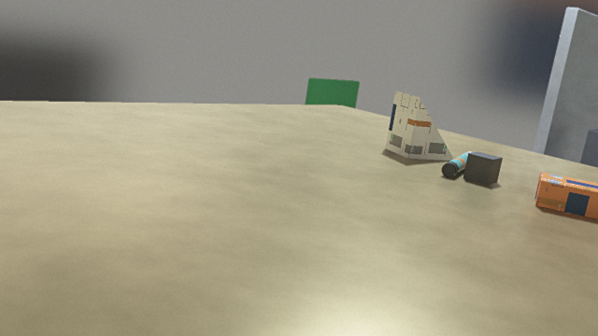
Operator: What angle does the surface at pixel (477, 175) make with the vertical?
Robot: 0 degrees
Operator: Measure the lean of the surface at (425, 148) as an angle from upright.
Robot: 0 degrees
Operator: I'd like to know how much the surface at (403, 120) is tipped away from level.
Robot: 90 degrees
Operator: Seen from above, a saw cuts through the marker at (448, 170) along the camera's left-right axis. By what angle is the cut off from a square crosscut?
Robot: 25 degrees
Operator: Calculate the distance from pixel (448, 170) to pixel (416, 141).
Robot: 8.2 centimetres
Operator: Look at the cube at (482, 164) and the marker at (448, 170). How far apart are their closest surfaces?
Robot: 0.6 centimetres
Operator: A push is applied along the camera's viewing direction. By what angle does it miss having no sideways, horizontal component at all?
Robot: 77 degrees
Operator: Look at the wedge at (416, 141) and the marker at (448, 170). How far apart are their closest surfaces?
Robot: 1.0 centimetres
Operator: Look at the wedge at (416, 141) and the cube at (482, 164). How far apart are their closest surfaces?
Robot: 6.8 centimetres
